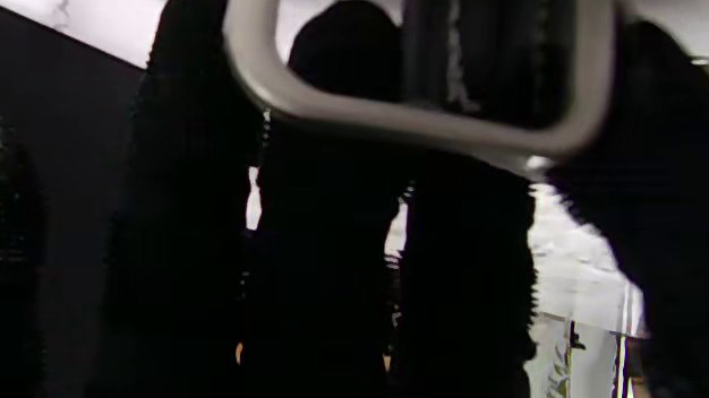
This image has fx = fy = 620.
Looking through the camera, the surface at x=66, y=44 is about 16 centimetres away.
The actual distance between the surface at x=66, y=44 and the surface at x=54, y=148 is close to 3 centimetres.
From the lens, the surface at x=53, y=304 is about 16 centimetres away.
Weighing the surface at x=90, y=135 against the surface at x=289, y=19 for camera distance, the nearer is the surface at x=289, y=19.
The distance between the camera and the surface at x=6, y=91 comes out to 15 centimetres.
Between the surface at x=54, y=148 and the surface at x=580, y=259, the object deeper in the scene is the surface at x=580, y=259.
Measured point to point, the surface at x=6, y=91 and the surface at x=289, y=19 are 8 centimetres apart.
